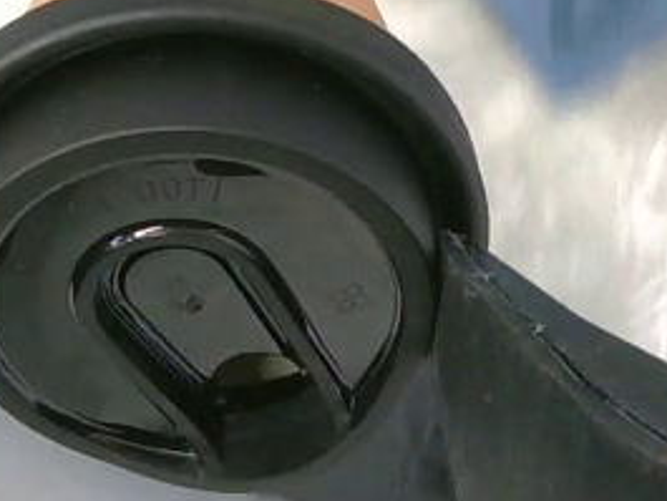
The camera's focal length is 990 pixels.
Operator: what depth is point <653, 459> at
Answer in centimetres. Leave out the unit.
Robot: 7.5
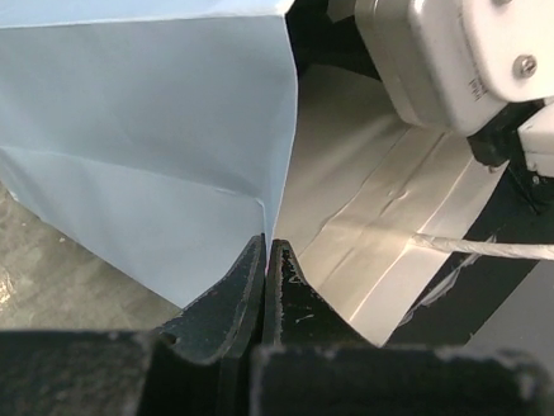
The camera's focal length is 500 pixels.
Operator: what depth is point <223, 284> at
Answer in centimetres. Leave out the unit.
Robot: 10.5
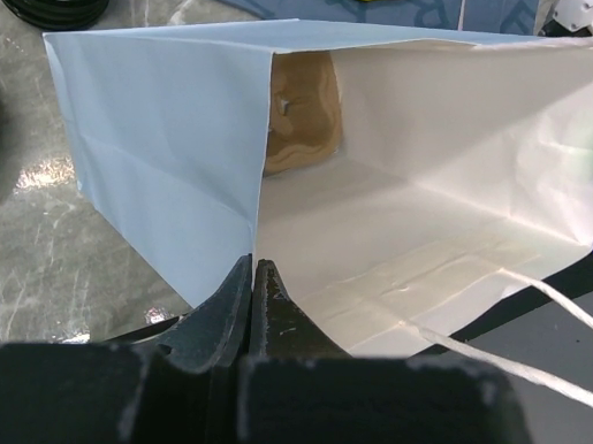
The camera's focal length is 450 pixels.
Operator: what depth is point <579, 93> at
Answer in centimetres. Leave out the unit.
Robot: 24.4
